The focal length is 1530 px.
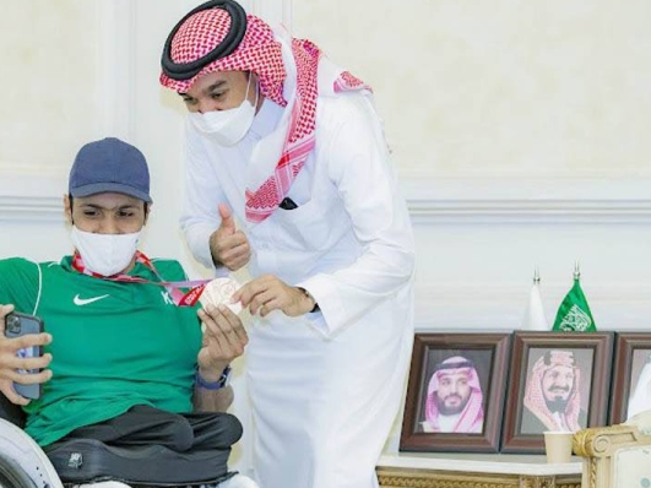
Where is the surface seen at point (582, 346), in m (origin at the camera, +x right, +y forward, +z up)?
(0.65, 3.87, -0.26)

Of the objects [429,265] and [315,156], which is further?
[429,265]

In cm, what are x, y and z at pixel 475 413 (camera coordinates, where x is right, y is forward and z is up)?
(38, 387, -43)

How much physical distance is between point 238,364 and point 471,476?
87 centimetres

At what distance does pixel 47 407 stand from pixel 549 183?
1.71m

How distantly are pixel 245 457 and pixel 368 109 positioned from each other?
1.28 metres

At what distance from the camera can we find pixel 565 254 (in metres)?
4.21

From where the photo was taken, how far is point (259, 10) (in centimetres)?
416

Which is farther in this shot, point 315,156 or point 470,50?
point 470,50

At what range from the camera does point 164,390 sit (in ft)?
10.2

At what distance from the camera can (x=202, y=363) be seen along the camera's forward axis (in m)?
3.18

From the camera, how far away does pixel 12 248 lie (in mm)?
4047

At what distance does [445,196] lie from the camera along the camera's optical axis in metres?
4.16

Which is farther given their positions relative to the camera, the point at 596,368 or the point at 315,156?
the point at 596,368

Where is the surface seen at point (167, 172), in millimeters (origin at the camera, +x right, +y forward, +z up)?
(-437, 4219, 198)

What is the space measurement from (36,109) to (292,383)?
1.17m

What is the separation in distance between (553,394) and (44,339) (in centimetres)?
150

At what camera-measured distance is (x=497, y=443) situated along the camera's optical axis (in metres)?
3.80

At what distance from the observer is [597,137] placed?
4226 mm

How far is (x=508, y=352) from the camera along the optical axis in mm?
3917

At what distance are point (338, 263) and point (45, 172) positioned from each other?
3.43 feet
